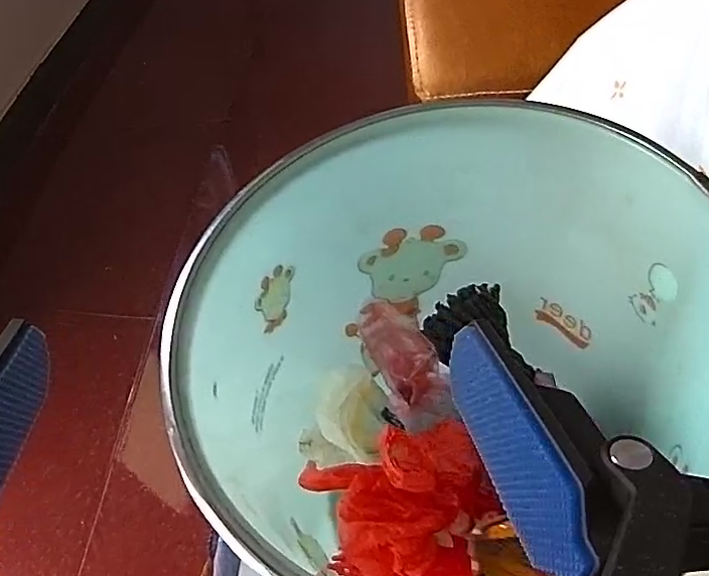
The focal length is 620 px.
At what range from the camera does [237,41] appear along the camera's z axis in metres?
1.514

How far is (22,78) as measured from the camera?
127.8cm

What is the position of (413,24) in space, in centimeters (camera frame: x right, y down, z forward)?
(8.9, -35.4, 79.6)

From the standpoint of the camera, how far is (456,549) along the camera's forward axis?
0.786 feet

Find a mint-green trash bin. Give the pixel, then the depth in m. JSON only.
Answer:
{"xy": [550, 232], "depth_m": 0.309}

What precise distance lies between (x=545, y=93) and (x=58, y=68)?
4.299 feet

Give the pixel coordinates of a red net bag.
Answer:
(409, 524)

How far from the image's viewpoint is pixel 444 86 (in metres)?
0.780

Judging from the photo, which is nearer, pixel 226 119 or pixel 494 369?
pixel 494 369

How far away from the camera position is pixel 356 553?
0.243 m

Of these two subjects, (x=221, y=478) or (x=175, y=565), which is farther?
(x=175, y=565)

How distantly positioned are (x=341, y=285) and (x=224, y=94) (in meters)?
1.174

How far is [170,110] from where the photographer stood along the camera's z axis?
1.358 m

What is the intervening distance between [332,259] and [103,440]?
2.290 ft

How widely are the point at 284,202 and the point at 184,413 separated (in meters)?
0.107

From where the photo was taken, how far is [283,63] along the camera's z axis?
1418mm

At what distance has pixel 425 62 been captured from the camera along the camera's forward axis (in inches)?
30.91

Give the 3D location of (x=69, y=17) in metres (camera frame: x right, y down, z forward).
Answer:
(-0.767, -0.724, 1.446)

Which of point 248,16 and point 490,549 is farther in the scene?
point 248,16
